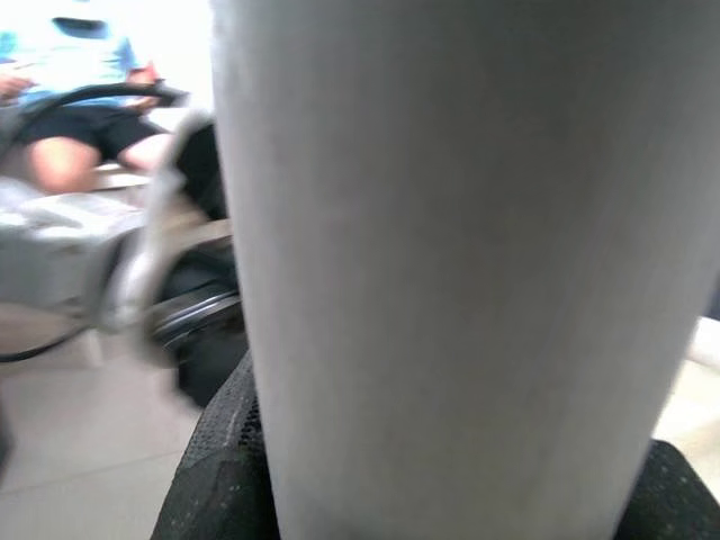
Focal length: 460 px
What's the spatial distance between the point at [28, 251] and the point at [199, 439]?
(A) 38 cm
(B) 12 cm
(C) 17 cm
(D) 26 cm
(C)
How far away from the viewer does the point at [161, 244] sit?
(A) 29 cm
(B) 8 cm
(C) 55 cm
(D) 16 cm
(D)
Taking depth into account, what's the distance between the point at [498, 497] and the point at [173, 143]?
(A) 9 cm
(B) 19 cm
(C) 13 cm
(C)
Guess how far the point at [173, 143] is from the lens.
(A) 3 cm
(B) 1 cm
(C) 14 cm
(D) 6 cm
(C)
